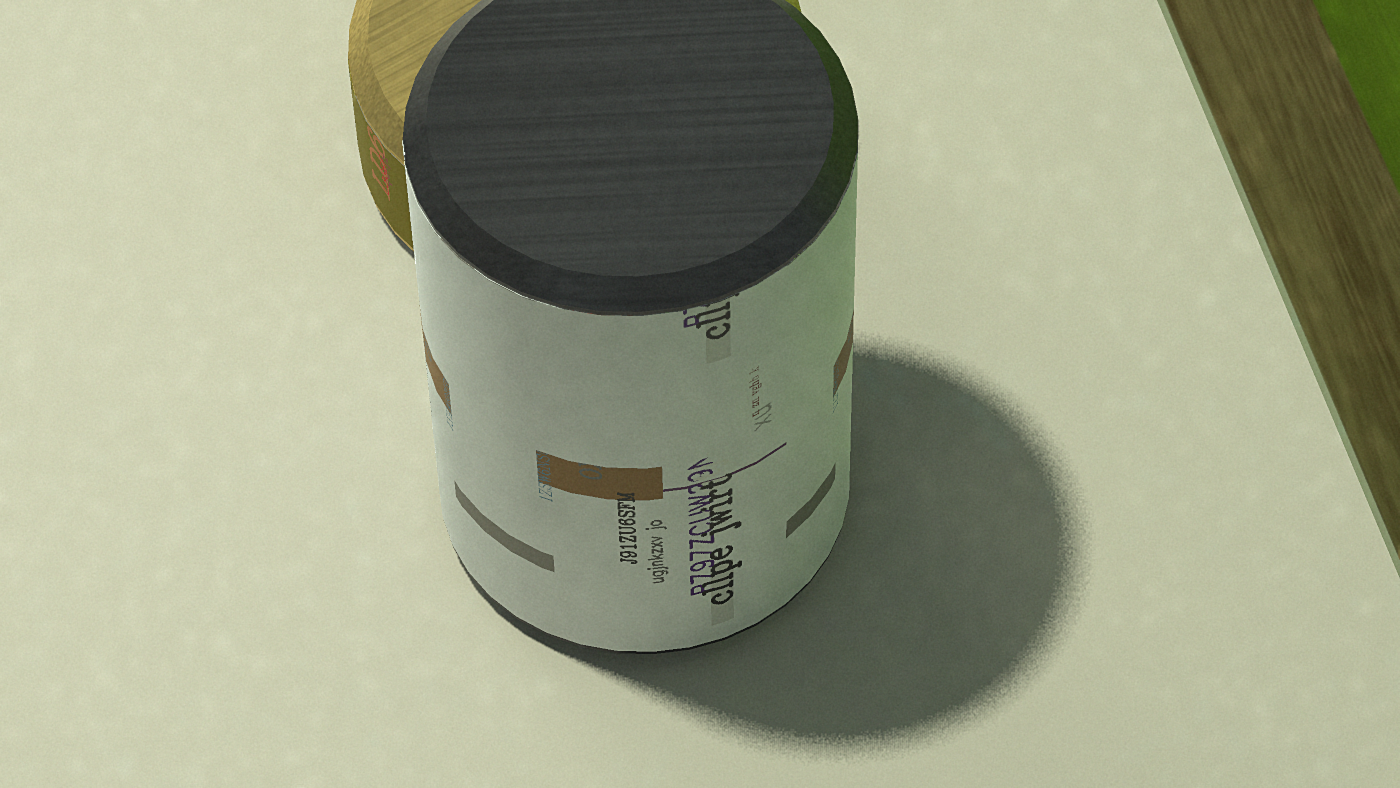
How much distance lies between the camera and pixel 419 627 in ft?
2.661

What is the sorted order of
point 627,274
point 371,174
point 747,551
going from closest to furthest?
point 627,274 < point 747,551 < point 371,174

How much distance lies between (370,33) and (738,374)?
0.457 ft

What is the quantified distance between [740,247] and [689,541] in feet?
0.238

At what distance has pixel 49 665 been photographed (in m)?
0.808

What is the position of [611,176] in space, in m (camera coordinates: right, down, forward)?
(-0.014, -0.035, 0.730)

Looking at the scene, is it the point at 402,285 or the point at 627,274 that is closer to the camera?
the point at 627,274

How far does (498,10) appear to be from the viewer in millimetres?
750

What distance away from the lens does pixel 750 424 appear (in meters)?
0.754

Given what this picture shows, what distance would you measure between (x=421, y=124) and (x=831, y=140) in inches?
2.61

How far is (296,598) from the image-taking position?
81.5 cm

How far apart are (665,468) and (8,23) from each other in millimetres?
207

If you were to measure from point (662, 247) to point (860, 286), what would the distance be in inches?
5.38

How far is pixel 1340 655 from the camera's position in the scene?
0.805 meters

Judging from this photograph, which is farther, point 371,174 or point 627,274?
point 371,174

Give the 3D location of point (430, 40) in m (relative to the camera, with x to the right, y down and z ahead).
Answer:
(-0.050, -0.065, 0.844)

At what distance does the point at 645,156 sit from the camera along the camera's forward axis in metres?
0.732

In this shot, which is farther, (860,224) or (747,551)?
(860,224)

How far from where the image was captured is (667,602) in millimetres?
789

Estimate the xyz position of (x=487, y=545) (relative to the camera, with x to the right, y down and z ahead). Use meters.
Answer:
(-0.037, 0.026, 0.795)

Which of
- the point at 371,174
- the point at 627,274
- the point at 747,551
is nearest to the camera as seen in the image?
the point at 627,274

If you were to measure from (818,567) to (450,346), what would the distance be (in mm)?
93

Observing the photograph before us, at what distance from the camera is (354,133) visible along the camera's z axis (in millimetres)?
876
